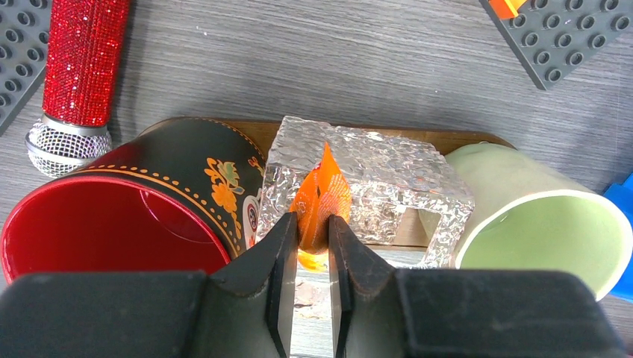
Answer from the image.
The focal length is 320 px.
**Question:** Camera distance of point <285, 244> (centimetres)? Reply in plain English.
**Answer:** The z-distance from the camera to point <285, 244> is 10.3 centimetres.

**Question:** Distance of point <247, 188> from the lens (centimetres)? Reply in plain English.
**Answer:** Point <247, 188> lies at roughly 17.8 centimetres from the camera.

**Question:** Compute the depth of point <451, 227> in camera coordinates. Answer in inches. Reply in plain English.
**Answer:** From where the picture was taken, point <451, 227> is about 6.2 inches away.

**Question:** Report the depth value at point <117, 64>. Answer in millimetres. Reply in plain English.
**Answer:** In this image, the depth of point <117, 64> is roughly 224 millimetres.

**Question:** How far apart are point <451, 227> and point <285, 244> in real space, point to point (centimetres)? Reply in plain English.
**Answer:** The real-world distance between point <451, 227> and point <285, 244> is approximately 9.4 centimetres.

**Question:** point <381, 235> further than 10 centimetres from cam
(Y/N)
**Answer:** Y

